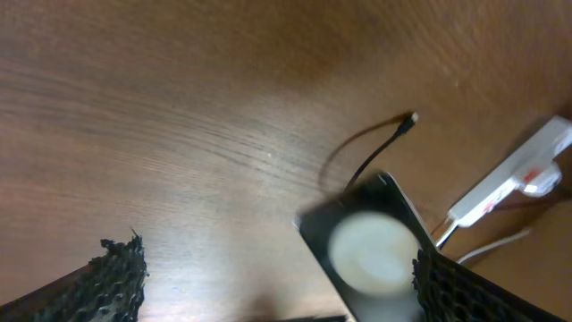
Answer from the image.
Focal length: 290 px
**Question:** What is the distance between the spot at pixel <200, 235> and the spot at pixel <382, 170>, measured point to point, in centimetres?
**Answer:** 21.9cm

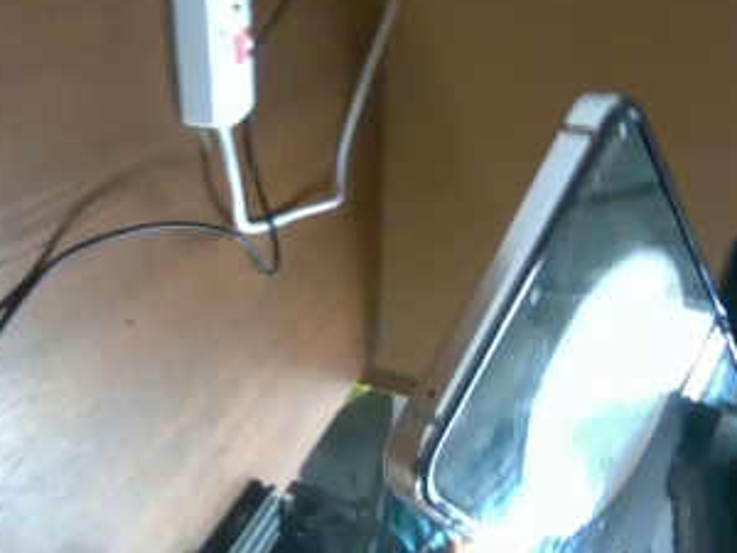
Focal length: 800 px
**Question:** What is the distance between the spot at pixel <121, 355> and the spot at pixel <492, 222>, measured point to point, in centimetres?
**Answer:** 51.7cm

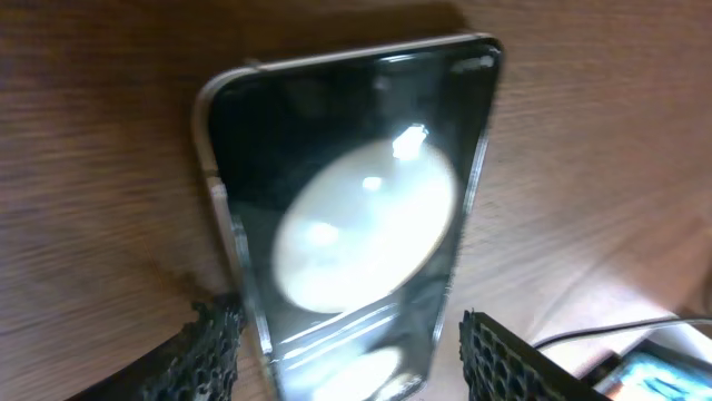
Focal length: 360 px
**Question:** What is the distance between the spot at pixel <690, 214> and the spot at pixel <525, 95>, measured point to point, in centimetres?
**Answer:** 31.6cm

